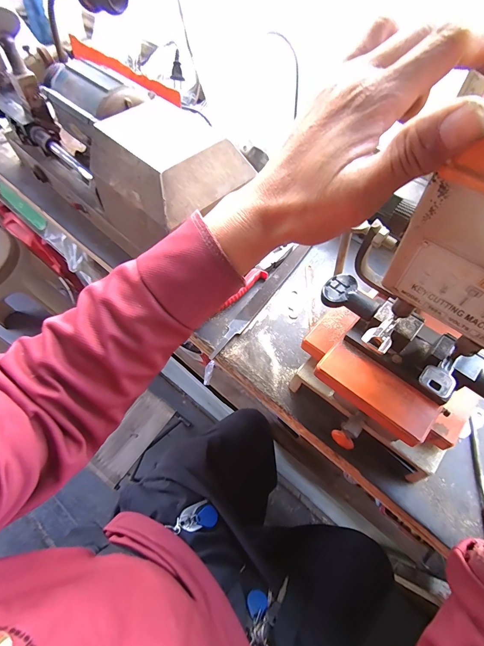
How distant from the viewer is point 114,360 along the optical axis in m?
0.233

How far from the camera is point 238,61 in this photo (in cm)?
59.3

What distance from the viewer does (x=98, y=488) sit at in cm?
97.5

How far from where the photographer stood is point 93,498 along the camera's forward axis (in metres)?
0.962

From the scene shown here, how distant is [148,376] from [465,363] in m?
0.260

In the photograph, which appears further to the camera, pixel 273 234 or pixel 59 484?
pixel 59 484

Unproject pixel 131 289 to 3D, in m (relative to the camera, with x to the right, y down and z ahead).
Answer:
(-0.078, -0.023, 0.231)

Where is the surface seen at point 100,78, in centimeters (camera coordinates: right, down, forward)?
(-17.5, -30.1, 42.0)

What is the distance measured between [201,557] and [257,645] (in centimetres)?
12.2

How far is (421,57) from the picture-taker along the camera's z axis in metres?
0.167

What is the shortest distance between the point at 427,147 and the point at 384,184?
0.022 meters

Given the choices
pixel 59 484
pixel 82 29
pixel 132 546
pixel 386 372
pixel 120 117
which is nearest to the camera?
pixel 59 484

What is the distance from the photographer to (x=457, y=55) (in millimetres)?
164

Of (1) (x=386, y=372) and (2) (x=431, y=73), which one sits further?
(1) (x=386, y=372)

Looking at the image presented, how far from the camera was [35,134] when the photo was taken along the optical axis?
45.7cm

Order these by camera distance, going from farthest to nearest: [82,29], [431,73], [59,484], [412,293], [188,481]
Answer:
1. [82,29]
2. [188,481]
3. [59,484]
4. [412,293]
5. [431,73]

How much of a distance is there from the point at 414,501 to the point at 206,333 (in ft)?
0.943

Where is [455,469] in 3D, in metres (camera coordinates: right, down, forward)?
(0.218, 0.149, 0.314)

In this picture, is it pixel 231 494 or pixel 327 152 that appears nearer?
pixel 327 152

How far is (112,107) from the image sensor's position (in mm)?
376

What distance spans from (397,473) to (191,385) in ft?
2.798

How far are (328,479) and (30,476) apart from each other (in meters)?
0.600

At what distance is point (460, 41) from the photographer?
0.161 meters
